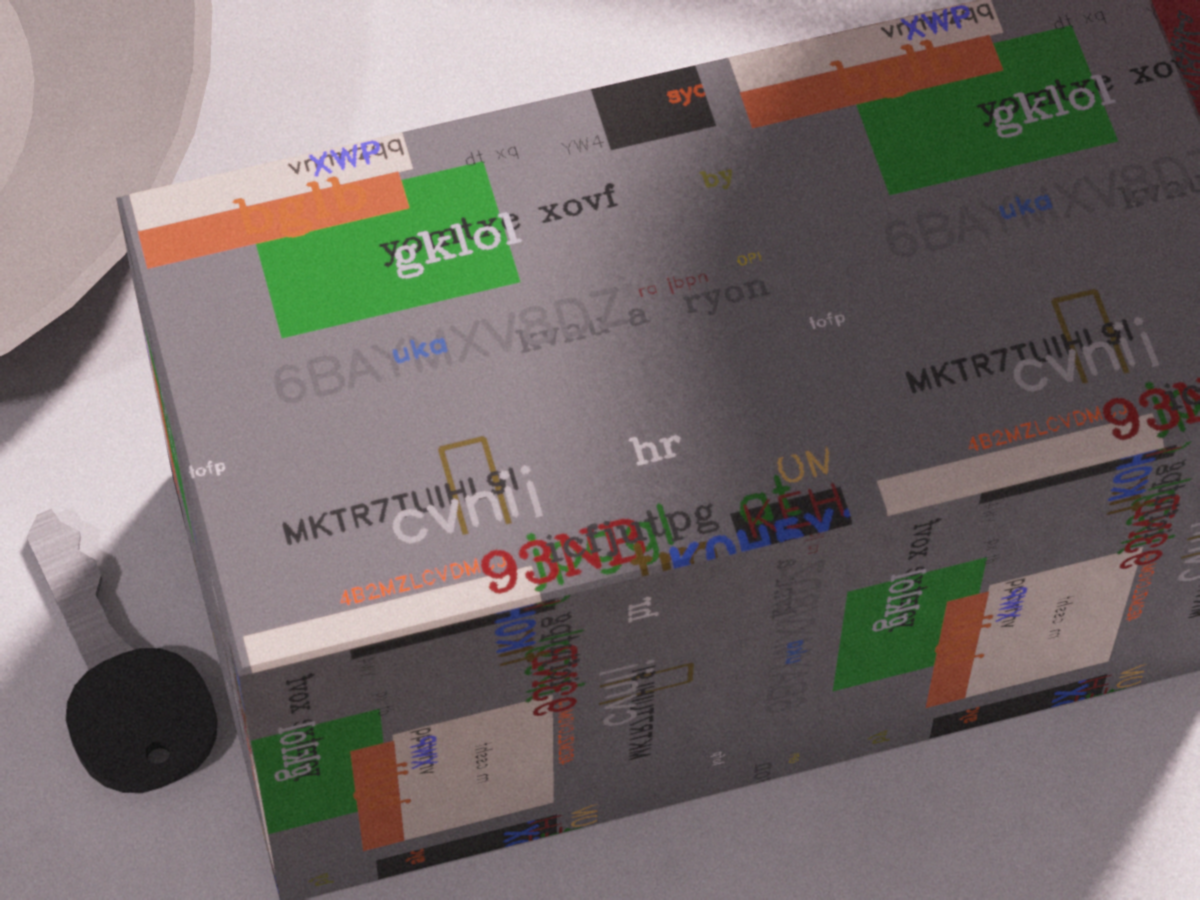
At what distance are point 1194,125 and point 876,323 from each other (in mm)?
60

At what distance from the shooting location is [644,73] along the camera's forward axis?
68.4 centimetres

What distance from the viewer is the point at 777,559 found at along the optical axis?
54.5 centimetres

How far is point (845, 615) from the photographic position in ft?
1.868

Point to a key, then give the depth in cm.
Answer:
(121, 681), 62.4 cm

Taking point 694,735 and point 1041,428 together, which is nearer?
point 1041,428

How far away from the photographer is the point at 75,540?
0.636m

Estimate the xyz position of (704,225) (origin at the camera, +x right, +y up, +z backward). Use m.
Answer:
(0.015, 0.033, -0.564)

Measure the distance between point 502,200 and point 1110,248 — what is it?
90 mm

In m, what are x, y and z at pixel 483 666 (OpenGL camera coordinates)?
(-0.017, -0.031, -0.550)

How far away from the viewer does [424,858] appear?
608 millimetres

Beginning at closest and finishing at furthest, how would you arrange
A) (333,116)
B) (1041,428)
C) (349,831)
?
(1041,428) < (349,831) < (333,116)

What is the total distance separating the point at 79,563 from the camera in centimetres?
63.4

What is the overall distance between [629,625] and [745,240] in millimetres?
60

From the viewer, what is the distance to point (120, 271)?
664 mm

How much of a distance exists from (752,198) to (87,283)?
0.427 feet

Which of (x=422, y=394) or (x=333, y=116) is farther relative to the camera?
(x=333, y=116)

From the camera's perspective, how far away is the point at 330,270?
56.0 cm
